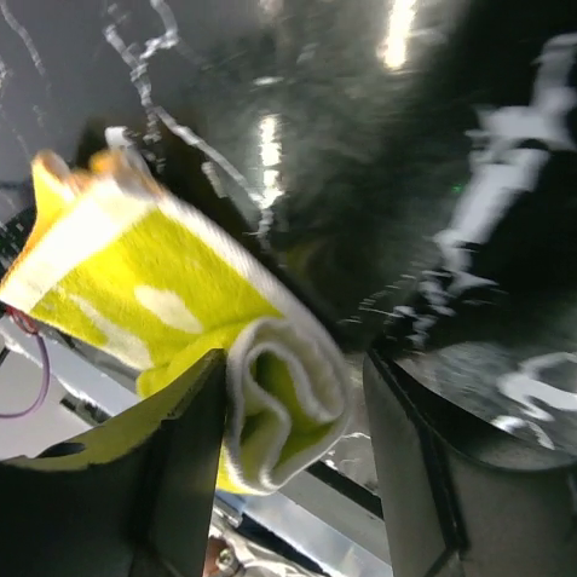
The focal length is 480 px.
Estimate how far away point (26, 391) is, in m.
2.280
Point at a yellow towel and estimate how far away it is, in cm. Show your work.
Location: (122, 266)
Endpoints: (36, 201), (327, 449)
Size in pixels = √((327 - 36)² + (449 - 201)²) = 382 px
Physical size ≈ 13.1 cm
Depth = focal length × physical size / size in pixels = 480 × 13.1 / 382 = 16.5 cm
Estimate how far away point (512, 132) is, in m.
0.072
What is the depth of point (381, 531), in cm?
32.2
